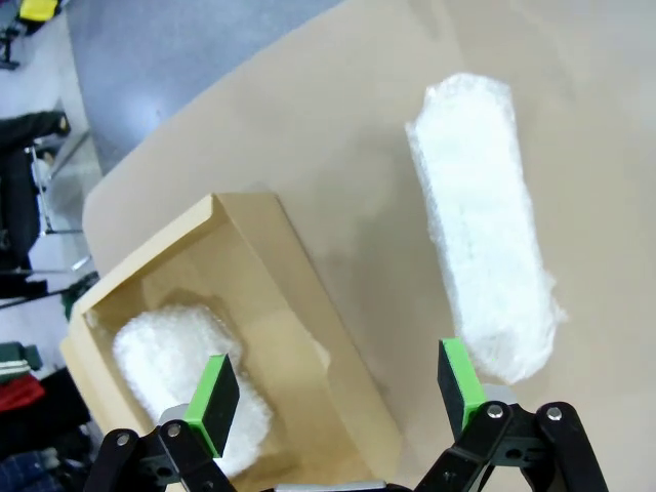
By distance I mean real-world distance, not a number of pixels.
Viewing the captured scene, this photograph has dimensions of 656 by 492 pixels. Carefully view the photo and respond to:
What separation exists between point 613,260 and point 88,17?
7.902 ft

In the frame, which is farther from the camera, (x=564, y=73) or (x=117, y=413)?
(x=117, y=413)

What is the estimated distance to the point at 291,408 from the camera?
12.79 inches

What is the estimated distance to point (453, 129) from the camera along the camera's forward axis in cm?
18.8

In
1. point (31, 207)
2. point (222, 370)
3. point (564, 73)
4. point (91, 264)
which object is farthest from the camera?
point (91, 264)

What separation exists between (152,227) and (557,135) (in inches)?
14.76

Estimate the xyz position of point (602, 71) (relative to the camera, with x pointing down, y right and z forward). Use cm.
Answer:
(-14.5, 21.6, 21.6)

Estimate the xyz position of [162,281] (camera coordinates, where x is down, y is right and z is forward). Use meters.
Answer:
(0.029, -0.168, 0.344)

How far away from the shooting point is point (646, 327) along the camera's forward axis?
0.761ft

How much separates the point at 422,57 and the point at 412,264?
16.3cm

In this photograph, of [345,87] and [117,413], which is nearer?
[345,87]

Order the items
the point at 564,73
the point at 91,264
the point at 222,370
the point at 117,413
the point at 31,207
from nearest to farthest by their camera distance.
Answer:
1. the point at 222,370
2. the point at 564,73
3. the point at 117,413
4. the point at 31,207
5. the point at 91,264

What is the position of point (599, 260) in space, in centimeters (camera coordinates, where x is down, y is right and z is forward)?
(0.7, 21.0, 24.0)

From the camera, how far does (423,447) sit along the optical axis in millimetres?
301

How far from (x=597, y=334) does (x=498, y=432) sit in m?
0.237

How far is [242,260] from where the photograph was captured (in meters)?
0.317

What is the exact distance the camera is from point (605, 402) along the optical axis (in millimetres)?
249

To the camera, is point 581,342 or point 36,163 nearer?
point 581,342

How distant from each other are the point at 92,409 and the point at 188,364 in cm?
25.0

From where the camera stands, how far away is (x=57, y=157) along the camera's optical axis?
158.6 cm

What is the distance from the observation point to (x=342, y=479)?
30.6 centimetres

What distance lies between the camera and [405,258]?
28.3 centimetres

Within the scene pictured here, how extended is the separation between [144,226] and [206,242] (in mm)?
87
